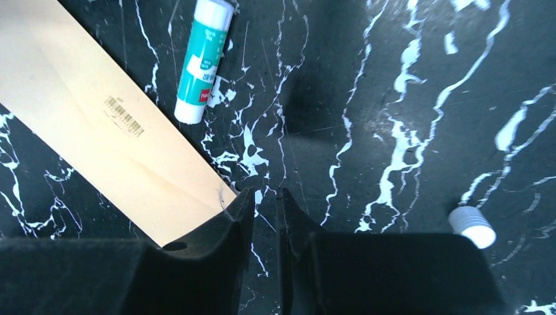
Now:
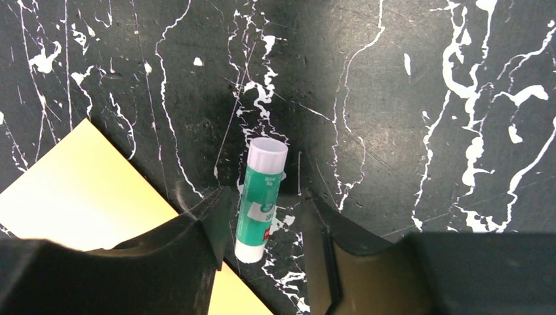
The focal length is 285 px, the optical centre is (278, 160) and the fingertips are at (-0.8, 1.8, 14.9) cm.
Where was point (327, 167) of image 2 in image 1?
[271, 43]
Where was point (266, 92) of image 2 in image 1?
out of view
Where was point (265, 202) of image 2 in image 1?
[203, 57]
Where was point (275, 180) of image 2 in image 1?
[215, 36]
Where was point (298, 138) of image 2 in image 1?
[248, 8]
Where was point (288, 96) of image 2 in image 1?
out of view
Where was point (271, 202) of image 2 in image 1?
[210, 60]
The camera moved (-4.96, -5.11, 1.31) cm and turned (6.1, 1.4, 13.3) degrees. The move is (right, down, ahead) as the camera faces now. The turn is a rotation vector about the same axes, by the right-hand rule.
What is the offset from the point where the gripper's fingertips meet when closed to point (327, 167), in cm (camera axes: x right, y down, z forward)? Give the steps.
Same point in image 1: (271, 43)
Lens distortion: small
With the camera's turn undone = (271, 43) rotated by (-6.1, -1.4, -13.3) degrees = (242, 82)
Shift in x = 242 - 327 = -85 px
Pixels from centre = 242 - 278 = -36 px
Depth = (focal length · move right - pixels from centre · move ahead) / shift = (285 · (-4.96) - (-36) · 1.31) / (-85) = (-1413.6 - (-47.16)) / (-85) = -1366.44 / (-85) = 16.1 cm
Right of the camera = (x - centre x) · depth / focal length = (327 - 278) · 16.1 / 285 = 2.8 cm
Down from the camera = (y - centre y) · depth / focal length = (167 - 160) · 16.1 / 285 = 0.4 cm
From the fingertips = (right, down, depth) - fingertips = (2.8, 0.4, 16.1) - (-0.8, 1.8, 14.9) = (3.6, -1.4, 1.2) cm
Between the fingers? no
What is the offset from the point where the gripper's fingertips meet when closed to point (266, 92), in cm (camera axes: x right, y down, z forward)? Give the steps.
Same point in image 1: out of view, so can't triangulate
Depth ≈ 14.6 cm
Right of the camera = (x - centre x) · depth / focal length = (266 - 278) · 14.6 / 285 = -0.6 cm
Down from the camera = (y - centre y) · depth / focal length = (92 - 160) · 14.6 / 285 = -3.5 cm
From the fingertips = (right, down, depth) - fingertips = (-0.6, -3.5, 14.6) - (-0.8, 1.8, 14.9) = (0.2, -5.3, -0.3) cm
Between the fingers? no
